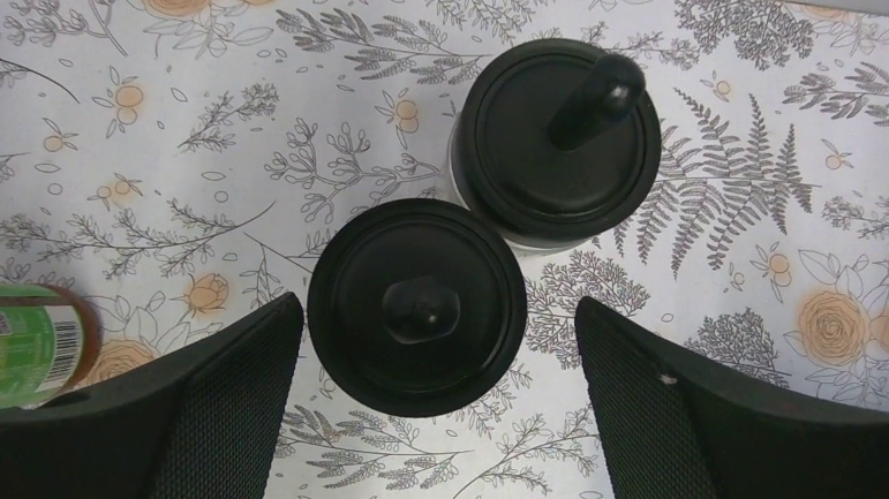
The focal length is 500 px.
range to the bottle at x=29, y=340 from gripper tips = 16 cm
